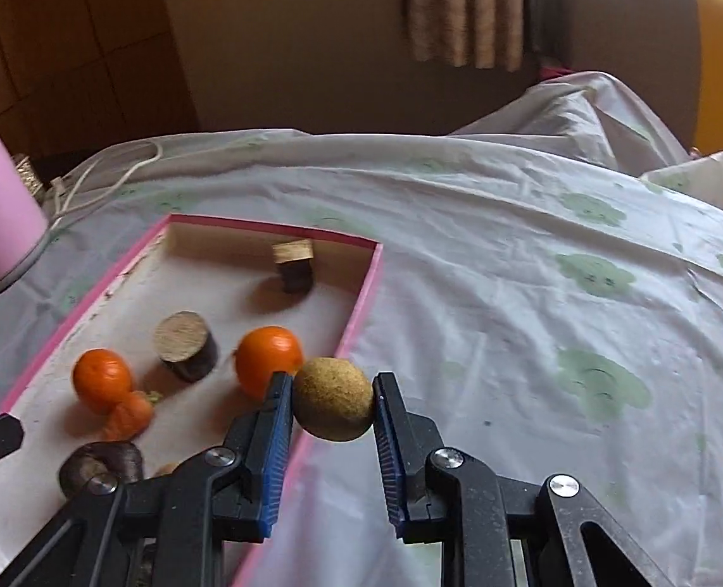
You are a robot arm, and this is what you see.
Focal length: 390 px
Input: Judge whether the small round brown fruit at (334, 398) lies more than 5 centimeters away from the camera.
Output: yes
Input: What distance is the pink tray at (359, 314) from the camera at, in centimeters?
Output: 21.8 centimeters from the camera.
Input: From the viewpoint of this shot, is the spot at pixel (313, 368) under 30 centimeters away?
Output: yes
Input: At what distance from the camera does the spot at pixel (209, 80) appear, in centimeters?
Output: Depth: 138.4 centimeters.
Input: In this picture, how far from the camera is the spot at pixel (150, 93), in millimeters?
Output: 1261 millimeters or so.
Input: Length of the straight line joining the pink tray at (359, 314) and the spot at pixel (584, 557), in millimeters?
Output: Around 178 millimeters, point to point.
